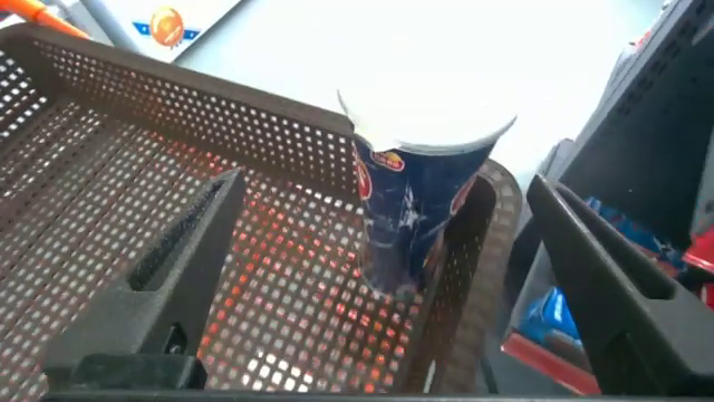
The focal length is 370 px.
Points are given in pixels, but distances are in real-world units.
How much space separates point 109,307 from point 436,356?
0.711 feet

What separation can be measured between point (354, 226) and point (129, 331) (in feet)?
0.907

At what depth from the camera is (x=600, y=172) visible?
1.803 feet

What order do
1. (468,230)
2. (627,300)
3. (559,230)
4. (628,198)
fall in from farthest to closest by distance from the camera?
1. (628,198)
2. (468,230)
3. (559,230)
4. (627,300)

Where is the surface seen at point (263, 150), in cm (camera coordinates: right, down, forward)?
(-9.0, -5.8, 36.1)

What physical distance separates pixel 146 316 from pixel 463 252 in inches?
9.95

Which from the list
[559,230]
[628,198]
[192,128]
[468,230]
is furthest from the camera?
[628,198]

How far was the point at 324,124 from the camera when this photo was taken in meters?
0.304

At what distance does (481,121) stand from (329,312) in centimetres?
22.4

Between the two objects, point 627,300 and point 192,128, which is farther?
point 192,128

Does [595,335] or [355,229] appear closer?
[595,335]

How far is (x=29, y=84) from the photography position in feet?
1.321

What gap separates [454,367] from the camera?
0.223 metres

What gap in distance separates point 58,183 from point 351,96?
1.287 feet

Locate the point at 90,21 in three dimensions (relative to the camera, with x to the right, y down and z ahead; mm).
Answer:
(-869, -617, 1200)

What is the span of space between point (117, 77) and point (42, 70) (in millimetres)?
105

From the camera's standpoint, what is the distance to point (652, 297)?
0.086m

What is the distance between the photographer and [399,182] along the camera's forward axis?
170 millimetres

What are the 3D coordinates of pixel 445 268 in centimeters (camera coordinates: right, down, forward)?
(7.7, 5.1, 31.9)

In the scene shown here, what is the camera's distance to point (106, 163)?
399mm

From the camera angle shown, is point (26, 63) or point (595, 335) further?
point (26, 63)

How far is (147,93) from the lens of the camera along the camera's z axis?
37.1 cm

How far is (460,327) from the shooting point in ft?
0.768
